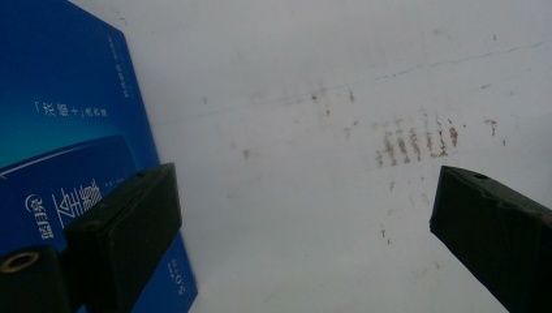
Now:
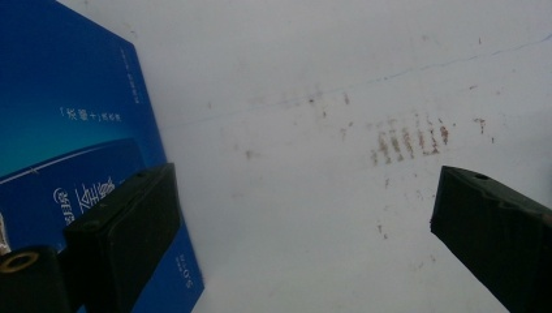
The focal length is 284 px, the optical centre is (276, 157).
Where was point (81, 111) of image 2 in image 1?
[60, 106]
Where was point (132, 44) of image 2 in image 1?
[121, 33]
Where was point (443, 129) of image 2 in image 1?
[452, 130]
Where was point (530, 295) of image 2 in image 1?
on the gripper
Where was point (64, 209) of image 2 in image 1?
[38, 218]
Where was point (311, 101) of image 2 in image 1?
[314, 97]
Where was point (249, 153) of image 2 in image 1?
[247, 152]
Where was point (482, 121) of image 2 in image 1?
[493, 123]
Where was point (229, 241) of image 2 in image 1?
[225, 245]
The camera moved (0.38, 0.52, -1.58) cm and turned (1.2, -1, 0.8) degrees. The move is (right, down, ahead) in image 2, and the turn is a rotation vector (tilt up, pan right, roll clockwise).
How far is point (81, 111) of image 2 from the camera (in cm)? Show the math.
In image 1: (60, 106)
Lens distortion: small
Corrected for the turn = (60, 106) rotated by (-1.2, 1, -0.8) degrees = (68, 116)
Shift in x = 68 - 81 = -13 px
Pixels from centre = 68 - 276 = -208 px
Depth = (focal length · move right - pixels from centre · move ahead) / shift = (284 · 0.38 - (-208) · (-1.58)) / (-13) = (107.92 - 328.64) / (-13) = -220.72 / (-13) = 17.0 cm
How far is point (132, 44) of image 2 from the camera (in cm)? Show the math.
In image 1: (121, 33)
Lens distortion: small
Corrected for the turn = (121, 33) rotated by (-1.2, 1, -0.8) degrees = (127, 43)
Shift in x = 127 - 132 = -5 px, too small to triangulate
Depth by eye ≈ 25.7 cm
